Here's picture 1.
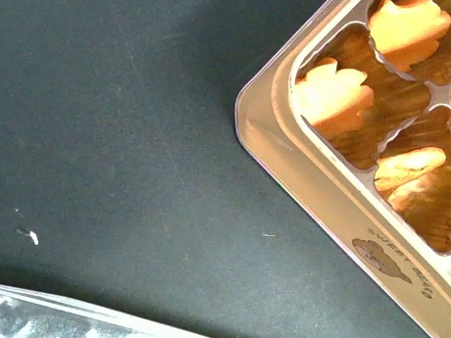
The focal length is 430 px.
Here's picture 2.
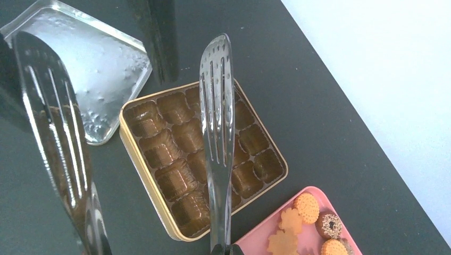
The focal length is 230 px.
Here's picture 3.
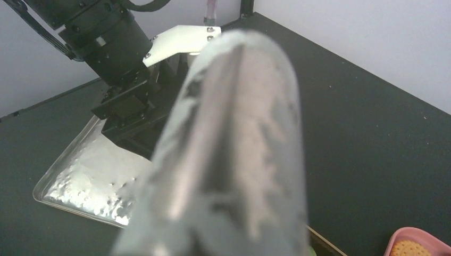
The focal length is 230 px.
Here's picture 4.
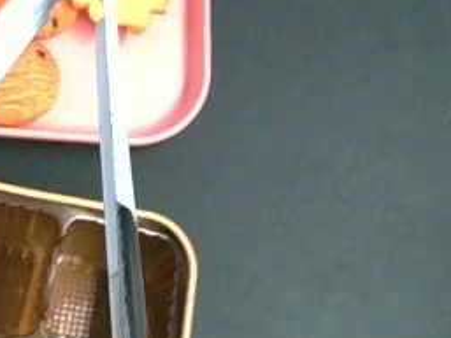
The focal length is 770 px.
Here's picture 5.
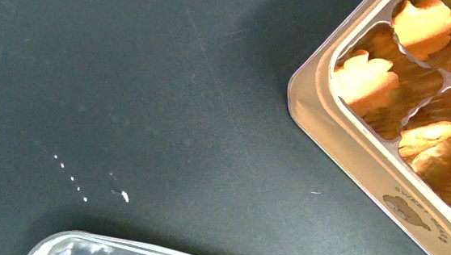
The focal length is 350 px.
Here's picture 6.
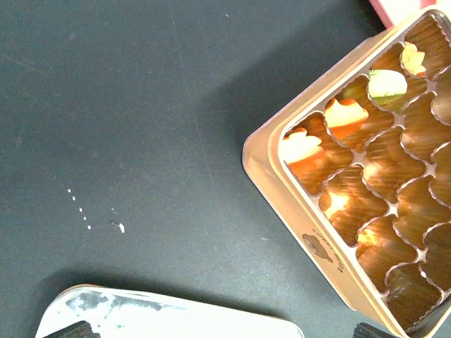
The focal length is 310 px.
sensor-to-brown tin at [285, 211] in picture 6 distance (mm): 224
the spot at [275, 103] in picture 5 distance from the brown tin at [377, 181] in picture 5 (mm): 68
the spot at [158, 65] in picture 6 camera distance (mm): 214
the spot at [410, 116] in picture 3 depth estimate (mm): 423
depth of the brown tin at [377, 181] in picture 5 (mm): 175
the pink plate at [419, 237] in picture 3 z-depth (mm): 286
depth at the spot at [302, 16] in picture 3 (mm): 588
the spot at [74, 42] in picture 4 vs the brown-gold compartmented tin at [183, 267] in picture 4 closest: brown-gold compartmented tin at [183, 267] in picture 4
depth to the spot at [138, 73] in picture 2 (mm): 356
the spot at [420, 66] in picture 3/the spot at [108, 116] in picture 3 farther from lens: spot at [420, 66] in picture 3
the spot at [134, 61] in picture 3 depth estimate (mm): 184
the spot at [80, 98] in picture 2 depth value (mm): 307
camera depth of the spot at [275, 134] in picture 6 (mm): 184
